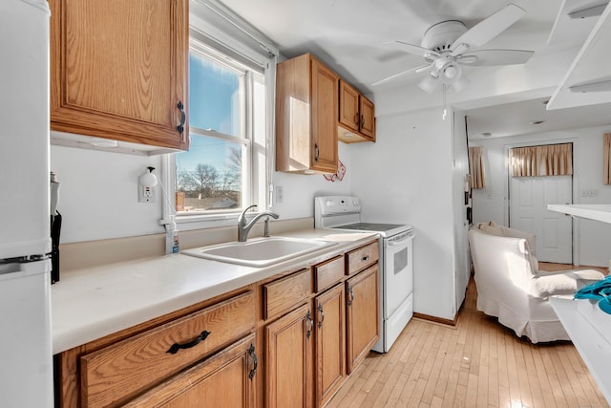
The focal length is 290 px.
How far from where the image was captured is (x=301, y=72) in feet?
6.73

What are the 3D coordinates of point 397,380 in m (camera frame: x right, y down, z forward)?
(0.61, 1.17, 1.91)

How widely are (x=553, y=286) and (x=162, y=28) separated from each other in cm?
297

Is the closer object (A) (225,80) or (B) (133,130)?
(B) (133,130)

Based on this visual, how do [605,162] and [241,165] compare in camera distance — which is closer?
[241,165]

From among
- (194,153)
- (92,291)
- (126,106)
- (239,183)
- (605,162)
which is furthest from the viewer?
(605,162)

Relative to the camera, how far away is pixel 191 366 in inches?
34.1

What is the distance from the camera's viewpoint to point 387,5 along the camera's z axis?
1643 mm

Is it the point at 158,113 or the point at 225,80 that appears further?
the point at 225,80

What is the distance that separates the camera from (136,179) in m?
1.34

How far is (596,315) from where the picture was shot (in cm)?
82

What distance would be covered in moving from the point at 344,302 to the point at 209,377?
1004 mm

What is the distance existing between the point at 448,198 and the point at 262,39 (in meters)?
2.08

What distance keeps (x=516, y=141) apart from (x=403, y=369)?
492cm

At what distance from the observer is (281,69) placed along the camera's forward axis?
2.15 metres

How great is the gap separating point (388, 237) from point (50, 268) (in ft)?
6.83

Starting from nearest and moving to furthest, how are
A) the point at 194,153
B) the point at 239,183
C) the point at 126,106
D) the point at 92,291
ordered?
the point at 92,291 → the point at 126,106 → the point at 194,153 → the point at 239,183

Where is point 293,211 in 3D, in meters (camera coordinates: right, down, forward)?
(-0.10, 0.06, 2.36)

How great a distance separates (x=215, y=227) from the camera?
1.70 m

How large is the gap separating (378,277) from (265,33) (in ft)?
6.33

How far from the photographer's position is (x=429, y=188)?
110 inches

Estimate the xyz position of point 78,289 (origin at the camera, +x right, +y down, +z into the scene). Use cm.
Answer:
(-68, 26, 86)

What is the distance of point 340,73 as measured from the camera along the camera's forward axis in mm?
2553
